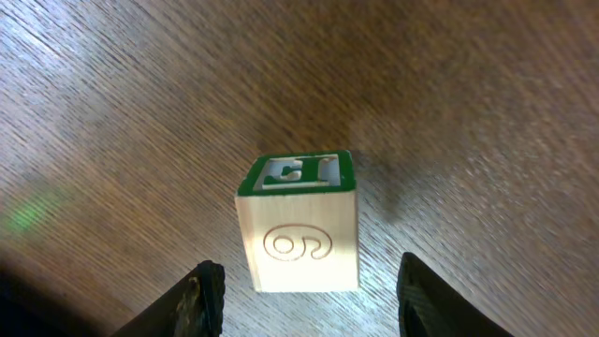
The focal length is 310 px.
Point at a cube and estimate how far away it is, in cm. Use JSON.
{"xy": [296, 205], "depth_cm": 7.6}
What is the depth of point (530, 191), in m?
0.098
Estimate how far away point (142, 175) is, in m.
0.111
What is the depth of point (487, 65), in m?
0.086
